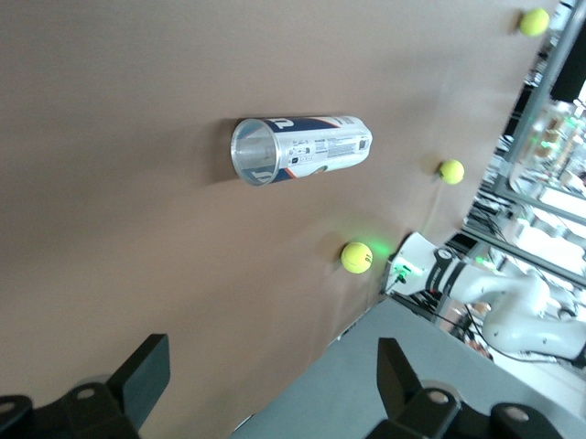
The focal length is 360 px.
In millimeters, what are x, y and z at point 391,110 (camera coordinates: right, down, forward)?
(181, -215, 670)

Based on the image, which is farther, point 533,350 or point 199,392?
point 533,350

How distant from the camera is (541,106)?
74.53 inches

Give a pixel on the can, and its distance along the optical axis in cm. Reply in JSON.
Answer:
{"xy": [311, 149], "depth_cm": 42.0}

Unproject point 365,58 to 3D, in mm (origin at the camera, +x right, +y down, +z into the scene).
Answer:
(107, -251, 539)

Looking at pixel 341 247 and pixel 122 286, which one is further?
pixel 341 247

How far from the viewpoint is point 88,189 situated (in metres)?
0.317

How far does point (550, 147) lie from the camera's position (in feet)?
6.757

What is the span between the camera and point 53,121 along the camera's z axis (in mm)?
274

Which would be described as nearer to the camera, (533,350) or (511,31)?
(533,350)

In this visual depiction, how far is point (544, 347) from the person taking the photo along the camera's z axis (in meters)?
0.825

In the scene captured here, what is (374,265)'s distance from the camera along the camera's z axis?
3.248 ft

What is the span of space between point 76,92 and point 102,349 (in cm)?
28.6

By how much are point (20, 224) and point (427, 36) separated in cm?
68.1

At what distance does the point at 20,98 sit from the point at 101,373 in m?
0.321

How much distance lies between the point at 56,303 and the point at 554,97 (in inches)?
90.86

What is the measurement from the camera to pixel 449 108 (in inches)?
34.76

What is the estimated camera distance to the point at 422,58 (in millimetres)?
668
